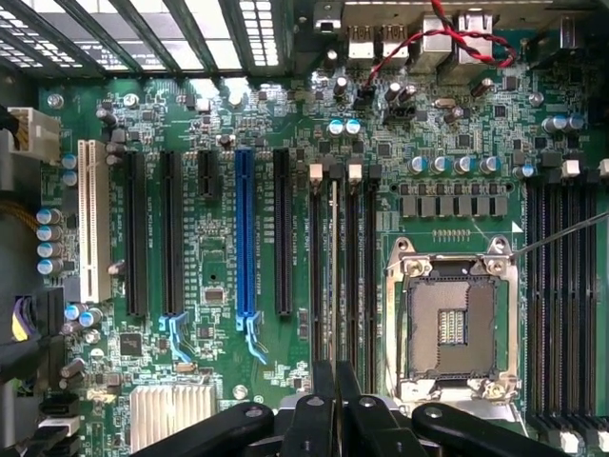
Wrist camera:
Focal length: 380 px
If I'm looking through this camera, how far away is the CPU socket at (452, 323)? I'd estimate 213mm.
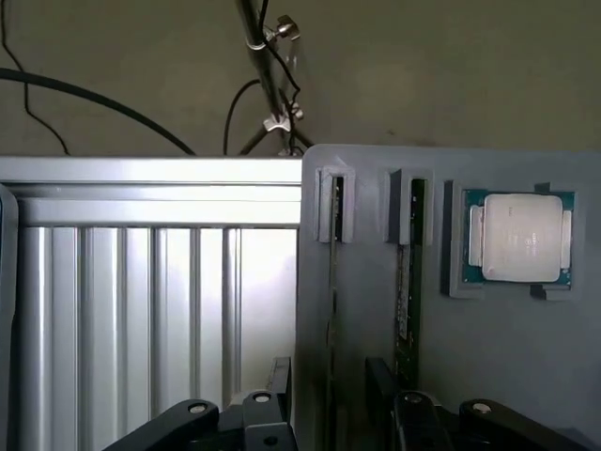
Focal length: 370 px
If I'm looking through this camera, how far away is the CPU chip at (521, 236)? I'd estimate 175mm.
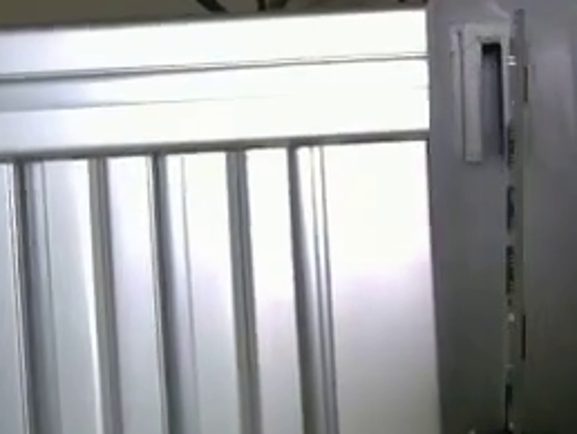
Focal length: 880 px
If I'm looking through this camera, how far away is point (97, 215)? I'd estimate 268mm.
